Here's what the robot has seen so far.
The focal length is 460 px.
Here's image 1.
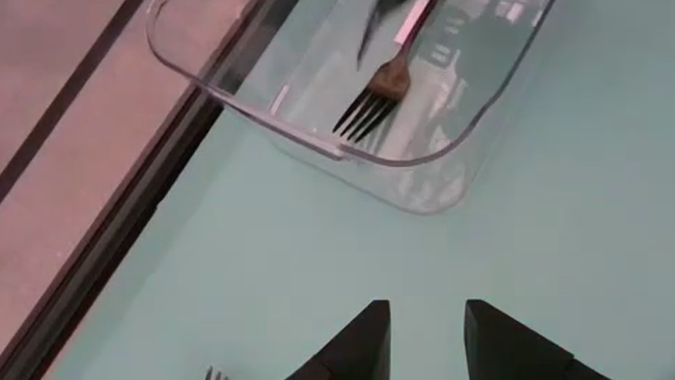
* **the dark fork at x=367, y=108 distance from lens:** 29.9 cm
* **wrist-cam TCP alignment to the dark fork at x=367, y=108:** left 2.2 cm, up 3.4 cm
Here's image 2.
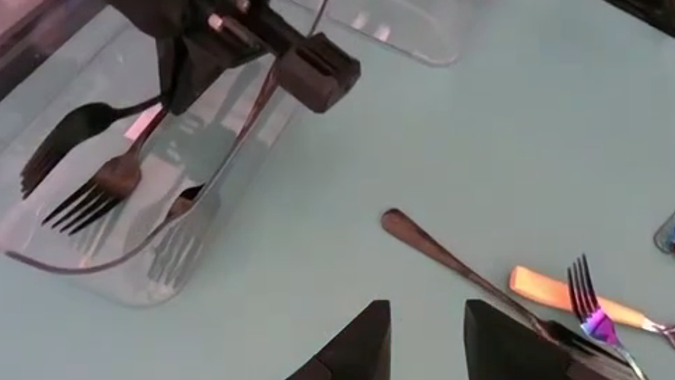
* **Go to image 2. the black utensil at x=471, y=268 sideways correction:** right 5.4 cm
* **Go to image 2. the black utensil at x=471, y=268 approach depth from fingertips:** 21.5 cm
